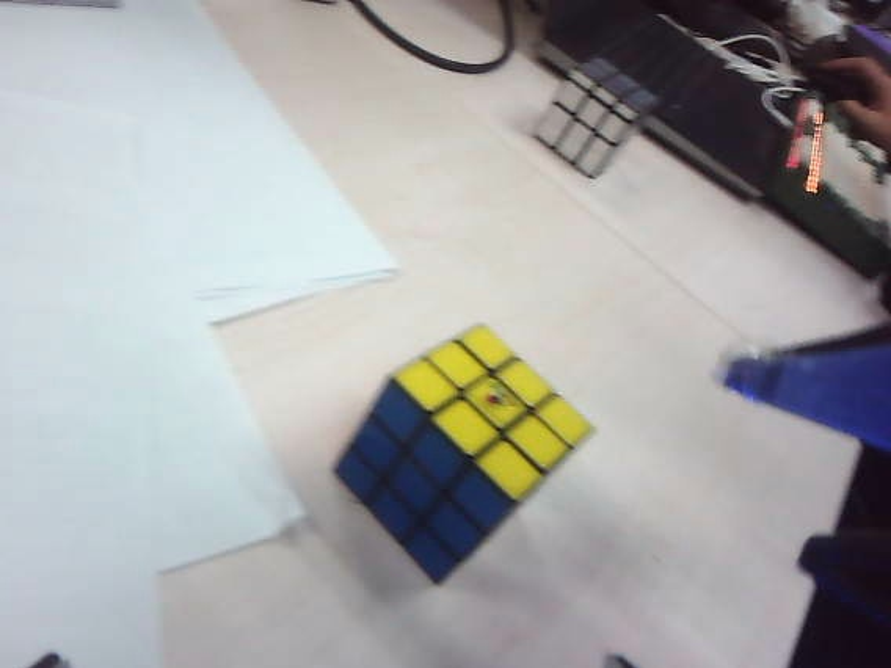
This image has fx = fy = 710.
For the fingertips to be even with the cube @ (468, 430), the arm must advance 12.5 cm.
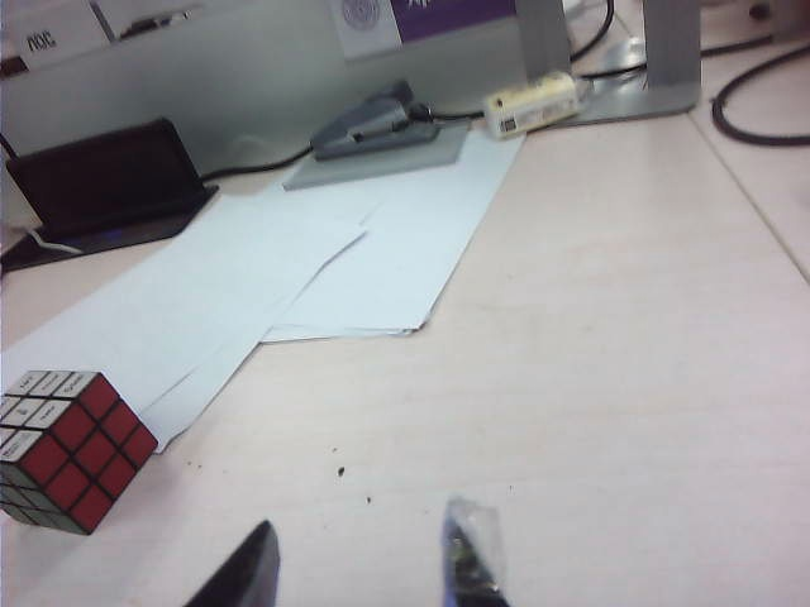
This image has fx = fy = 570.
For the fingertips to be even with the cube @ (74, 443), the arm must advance 13.5 cm.
